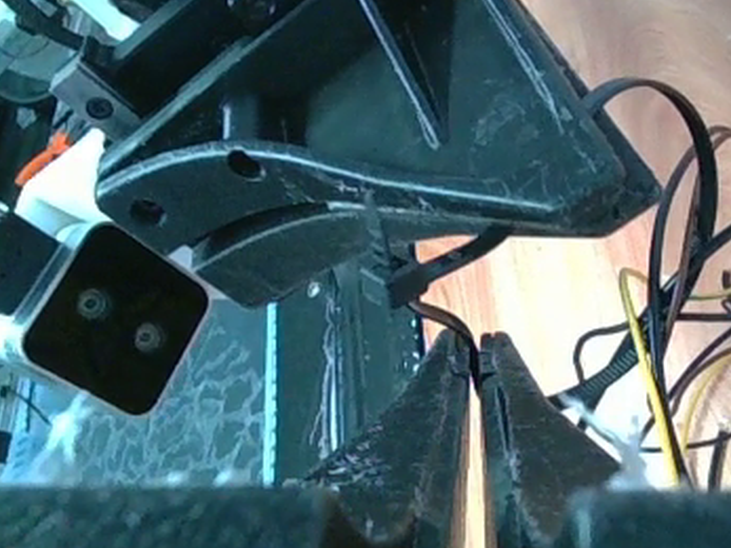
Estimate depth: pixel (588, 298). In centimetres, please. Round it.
37 centimetres

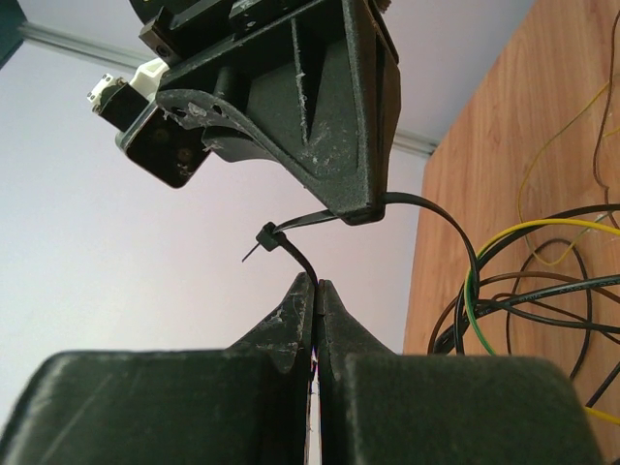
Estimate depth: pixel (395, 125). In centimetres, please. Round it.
14 centimetres

